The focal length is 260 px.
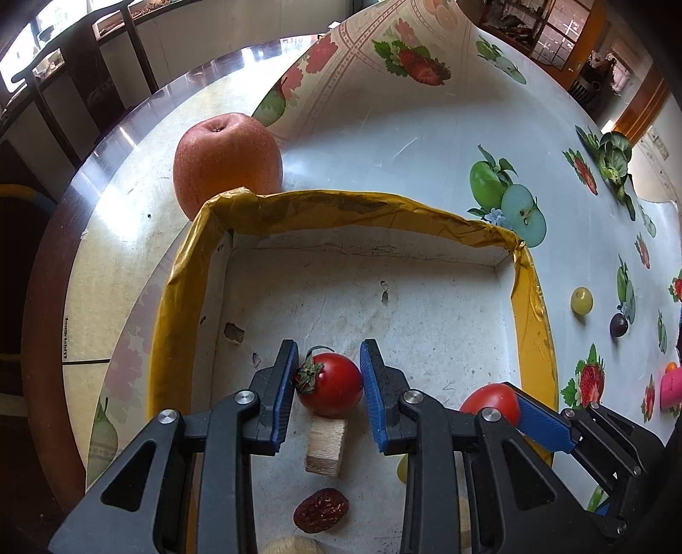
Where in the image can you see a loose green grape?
(582, 300)

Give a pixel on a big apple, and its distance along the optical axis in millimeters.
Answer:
(228, 164), 116 millimeters

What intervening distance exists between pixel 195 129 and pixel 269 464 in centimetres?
18.3

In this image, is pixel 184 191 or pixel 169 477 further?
pixel 184 191

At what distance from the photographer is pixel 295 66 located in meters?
0.155

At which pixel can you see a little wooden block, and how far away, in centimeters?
(326, 445), 9.3 centimeters

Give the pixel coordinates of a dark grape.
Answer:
[619, 326]

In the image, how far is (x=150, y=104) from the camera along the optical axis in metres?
0.273

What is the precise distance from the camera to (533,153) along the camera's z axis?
18.9 centimetres

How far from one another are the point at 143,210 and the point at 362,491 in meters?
0.280

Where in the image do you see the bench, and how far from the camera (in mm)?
[375, 140], 186 mm

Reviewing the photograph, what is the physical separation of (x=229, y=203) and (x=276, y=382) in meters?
0.079

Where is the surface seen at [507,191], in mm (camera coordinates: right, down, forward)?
(156, -77, 181)

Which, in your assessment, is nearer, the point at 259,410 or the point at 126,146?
the point at 259,410

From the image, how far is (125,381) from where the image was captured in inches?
4.14

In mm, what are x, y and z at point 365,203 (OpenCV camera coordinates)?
(18, -37, 123)

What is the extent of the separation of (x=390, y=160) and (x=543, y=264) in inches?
6.21

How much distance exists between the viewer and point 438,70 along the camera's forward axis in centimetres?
19.9

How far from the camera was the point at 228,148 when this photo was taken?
0.374 feet

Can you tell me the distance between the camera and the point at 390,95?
0.194 m

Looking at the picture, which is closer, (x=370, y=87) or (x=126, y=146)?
(x=370, y=87)

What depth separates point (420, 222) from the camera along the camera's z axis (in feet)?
0.434

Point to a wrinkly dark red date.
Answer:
[321, 509]
